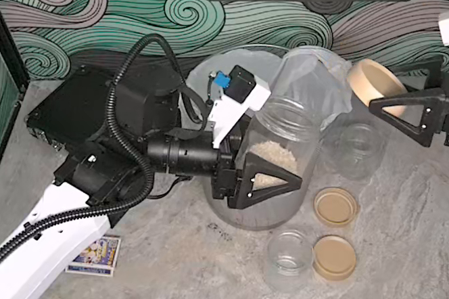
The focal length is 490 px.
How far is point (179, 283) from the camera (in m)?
0.91
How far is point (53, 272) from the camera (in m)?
0.47
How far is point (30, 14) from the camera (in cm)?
113.5
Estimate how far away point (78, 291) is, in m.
0.90
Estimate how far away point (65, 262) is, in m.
0.48
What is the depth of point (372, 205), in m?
1.01
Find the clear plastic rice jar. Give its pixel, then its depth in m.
(359, 149), 0.995 m
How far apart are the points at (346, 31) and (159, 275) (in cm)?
69.7
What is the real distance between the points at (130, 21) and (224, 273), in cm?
61.4
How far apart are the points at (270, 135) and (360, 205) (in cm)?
44.2
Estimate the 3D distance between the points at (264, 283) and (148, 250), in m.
0.23
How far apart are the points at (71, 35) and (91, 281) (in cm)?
58.4
